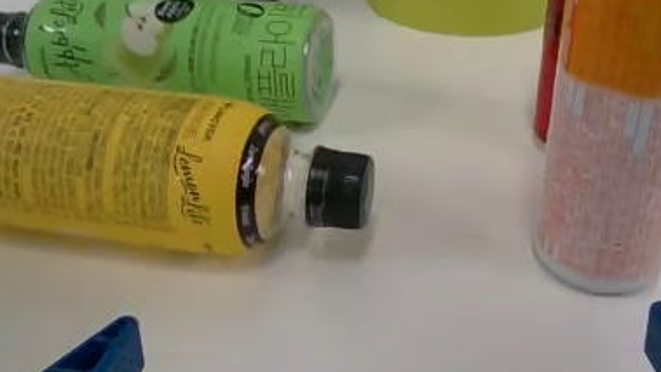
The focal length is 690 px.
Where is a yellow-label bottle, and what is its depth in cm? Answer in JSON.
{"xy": [189, 173], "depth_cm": 24.9}
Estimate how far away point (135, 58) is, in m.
0.356
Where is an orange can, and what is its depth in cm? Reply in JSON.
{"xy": [642, 34], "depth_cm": 21.0}
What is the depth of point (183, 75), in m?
0.354
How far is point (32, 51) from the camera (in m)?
0.363
